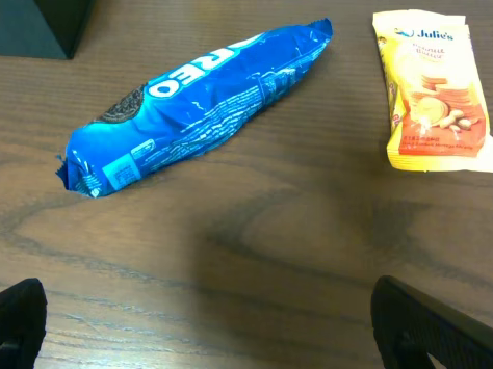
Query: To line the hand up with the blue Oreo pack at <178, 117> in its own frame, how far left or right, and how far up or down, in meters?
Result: 0.015 meters to the left, then 0.024 meters up
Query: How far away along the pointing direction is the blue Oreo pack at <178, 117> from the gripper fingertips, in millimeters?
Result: About 118 millimeters
